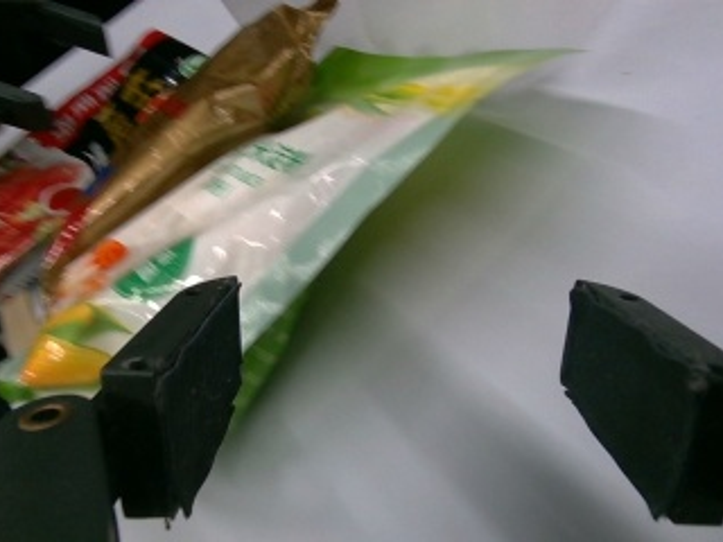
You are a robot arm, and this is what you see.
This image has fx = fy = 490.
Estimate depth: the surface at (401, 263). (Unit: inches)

7 in.

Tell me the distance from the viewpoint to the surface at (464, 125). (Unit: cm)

I'd say 21 cm.

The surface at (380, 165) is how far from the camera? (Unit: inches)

It's about 6 in away.

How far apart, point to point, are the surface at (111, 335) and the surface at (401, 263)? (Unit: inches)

Around 4 in.

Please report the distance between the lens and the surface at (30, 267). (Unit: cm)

Roughly 26 cm.

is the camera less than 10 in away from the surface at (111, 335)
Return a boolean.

True

